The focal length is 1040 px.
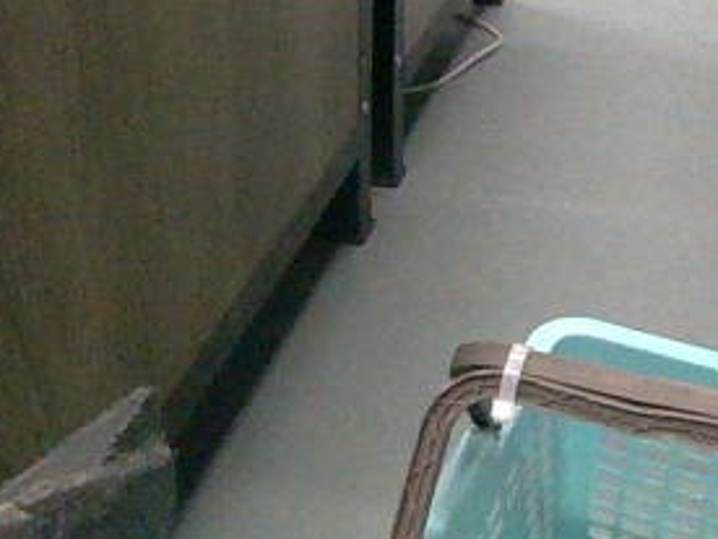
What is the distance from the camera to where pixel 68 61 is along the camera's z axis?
20.17 inches

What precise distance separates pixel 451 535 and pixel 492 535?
8.4 cm

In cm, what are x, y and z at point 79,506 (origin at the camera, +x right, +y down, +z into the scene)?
(-2.2, 1.9, 8.7)

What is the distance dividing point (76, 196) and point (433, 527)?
0.238 meters

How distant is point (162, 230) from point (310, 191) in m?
0.283

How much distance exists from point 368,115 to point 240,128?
0.308 m

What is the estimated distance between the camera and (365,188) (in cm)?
104.4

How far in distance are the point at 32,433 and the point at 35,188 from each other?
0.394 feet

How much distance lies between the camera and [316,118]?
35.32 inches

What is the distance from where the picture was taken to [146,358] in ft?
2.142

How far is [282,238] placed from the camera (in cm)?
85.8

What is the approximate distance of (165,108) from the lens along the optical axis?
0.622m

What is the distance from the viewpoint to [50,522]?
84 millimetres

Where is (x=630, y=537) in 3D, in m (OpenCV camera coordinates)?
(0.184, 0.182, 0.696)

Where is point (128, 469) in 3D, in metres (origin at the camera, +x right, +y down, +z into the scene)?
(-0.019, 0.017, 0.094)

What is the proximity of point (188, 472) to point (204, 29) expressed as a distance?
33.3 cm

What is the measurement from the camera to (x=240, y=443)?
82.2 cm

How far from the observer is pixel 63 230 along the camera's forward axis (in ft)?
1.744
